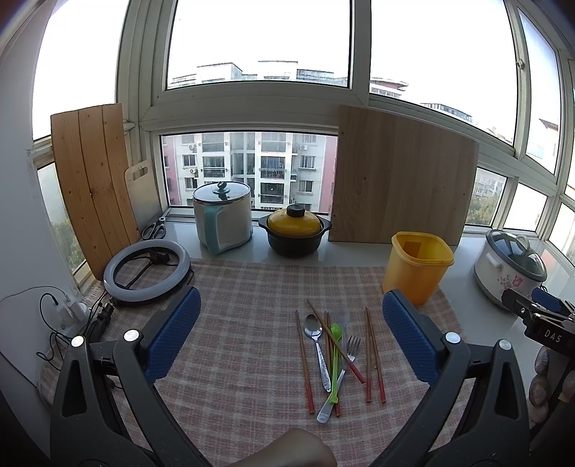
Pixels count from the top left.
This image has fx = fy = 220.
Query: Confirm or deny: the white kettle is wider than 8 centimeters.
Result: Yep.
Query: Ranking the white kettle and the wooden chopstick at column 382, row 389 by distance from the camera, which comes out farther?
Result: The white kettle.
Query: depth from camera for the metal spoon at column 312, row 326
In centimeters, please.
Result: 39.7 centimeters.
